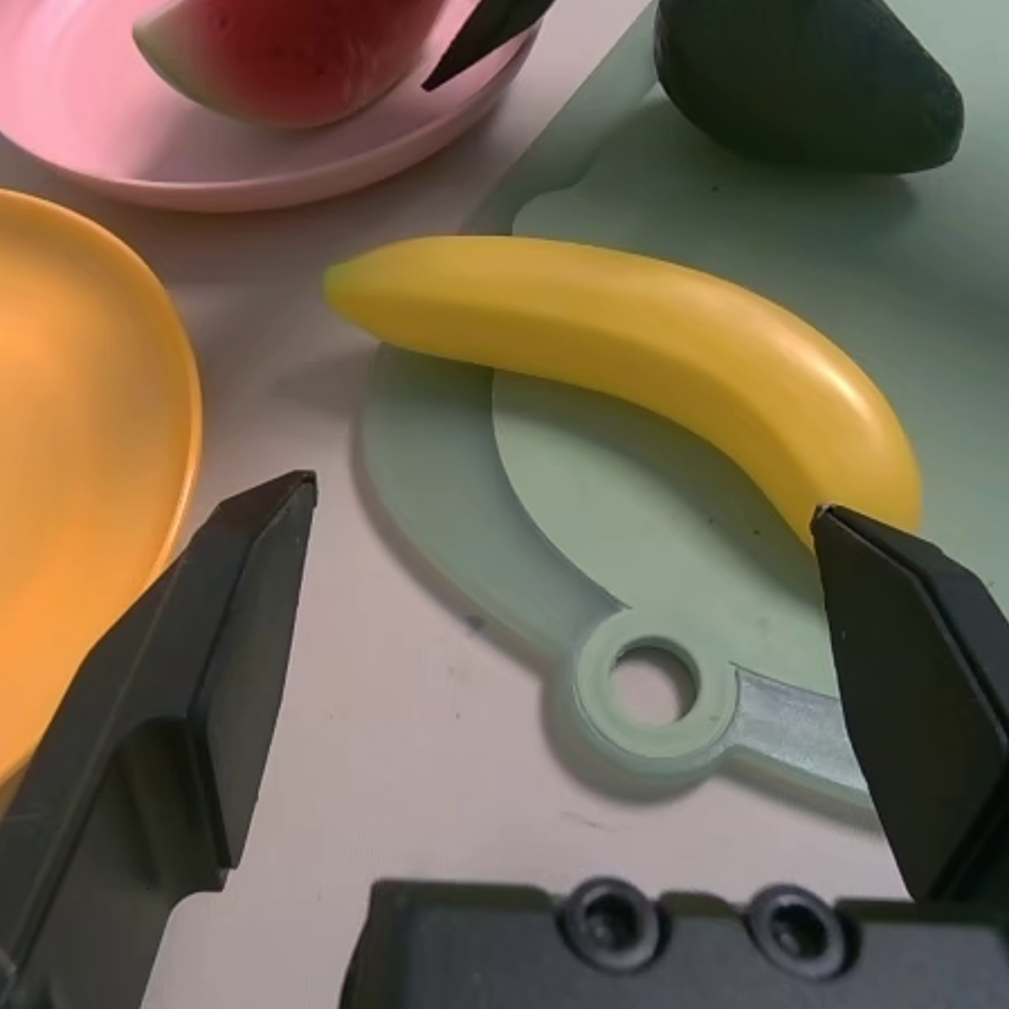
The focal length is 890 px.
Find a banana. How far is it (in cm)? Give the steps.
Position in the image: (664, 335)
Edges: (410, 241), (920, 486)
Span in pixels = sqrt((920 - 410)**2 + (486 - 241)**2) = 566 px
Physical span ~ 13.0 cm
Depth = focal length * physical span / span in pixels = 890 * 13.0 / 566 = 20.4 cm
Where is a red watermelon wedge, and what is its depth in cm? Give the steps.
Position in the image: (315, 21)
Edges: (135, 28), (430, 28)
Span in pixels = 430 - 135 = 295 px
Physical span ~ 9.0 cm
Depth = focal length * physical span / span in pixels = 890 * 9.0 / 295 = 27.2 cm
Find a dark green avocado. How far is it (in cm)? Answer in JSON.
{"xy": [794, 77], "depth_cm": 24.7}
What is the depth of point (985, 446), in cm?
22.2
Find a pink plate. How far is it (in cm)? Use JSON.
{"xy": [55, 70], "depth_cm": 30.7}
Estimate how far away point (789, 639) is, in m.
0.195
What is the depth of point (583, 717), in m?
0.187
